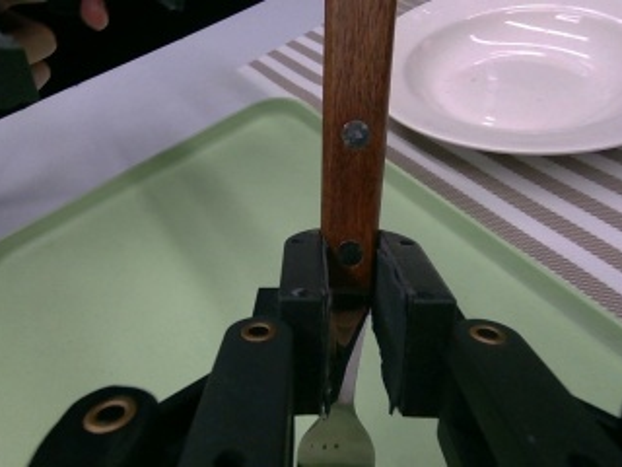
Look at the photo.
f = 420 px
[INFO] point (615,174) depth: 24.4 centimetres
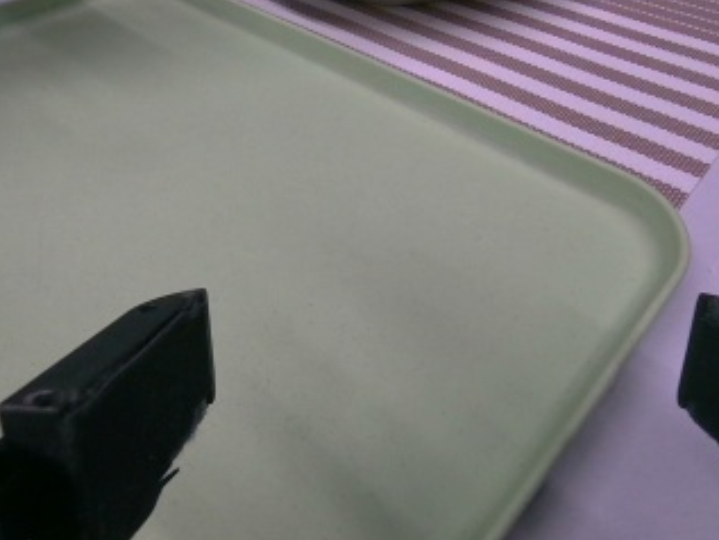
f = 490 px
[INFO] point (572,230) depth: 17.0 centimetres
